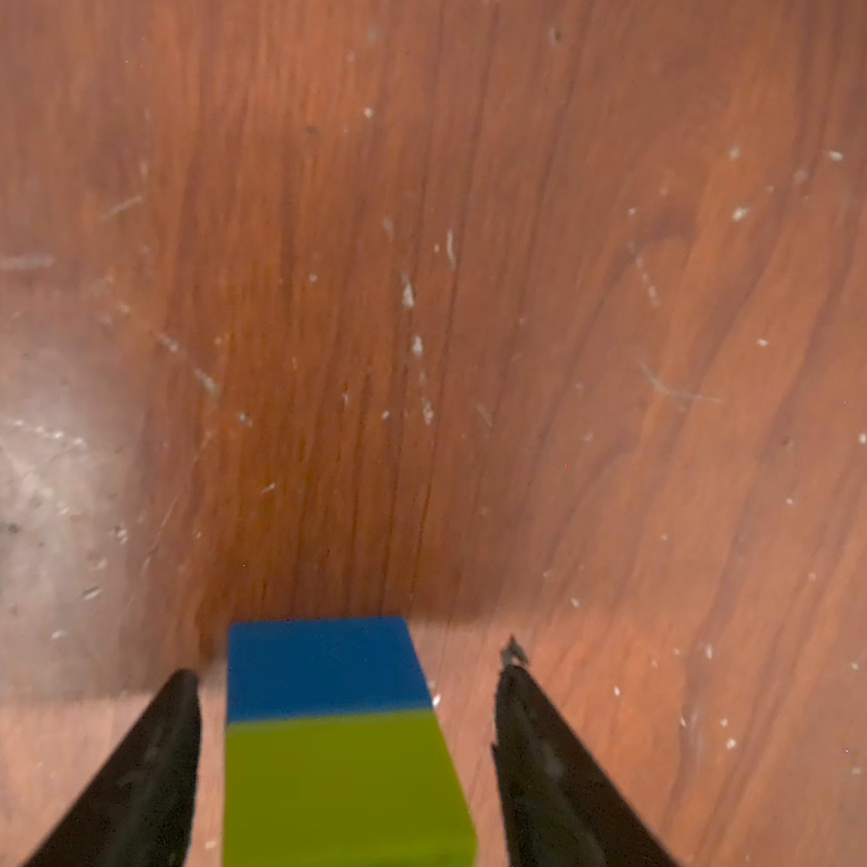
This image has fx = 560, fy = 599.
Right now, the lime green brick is 0.024 m from the gripper tips.
